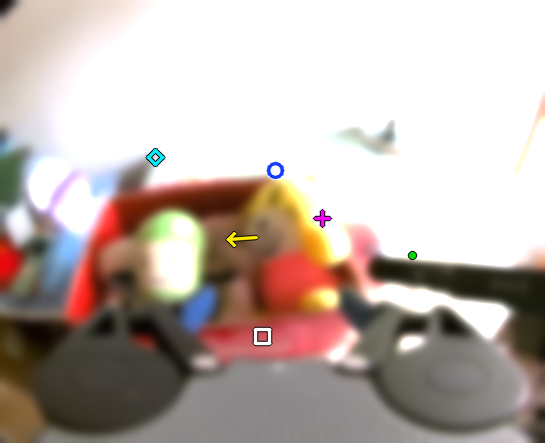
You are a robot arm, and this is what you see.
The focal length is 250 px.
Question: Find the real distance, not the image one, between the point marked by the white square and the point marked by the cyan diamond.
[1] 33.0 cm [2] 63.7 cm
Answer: [2] 63.7 cm

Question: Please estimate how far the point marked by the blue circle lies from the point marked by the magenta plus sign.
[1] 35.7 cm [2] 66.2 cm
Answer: [1] 35.7 cm

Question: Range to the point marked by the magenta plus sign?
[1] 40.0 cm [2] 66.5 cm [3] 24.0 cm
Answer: [3] 24.0 cm

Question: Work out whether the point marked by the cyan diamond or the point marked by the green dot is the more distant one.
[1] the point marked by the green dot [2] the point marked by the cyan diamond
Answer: [2] the point marked by the cyan diamond

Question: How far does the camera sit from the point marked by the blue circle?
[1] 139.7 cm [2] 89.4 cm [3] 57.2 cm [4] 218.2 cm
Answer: [3] 57.2 cm

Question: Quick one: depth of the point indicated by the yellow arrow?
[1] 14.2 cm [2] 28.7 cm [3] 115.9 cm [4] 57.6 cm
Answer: [2] 28.7 cm

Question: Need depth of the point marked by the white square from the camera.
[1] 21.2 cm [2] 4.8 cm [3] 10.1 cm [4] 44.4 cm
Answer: [1] 21.2 cm

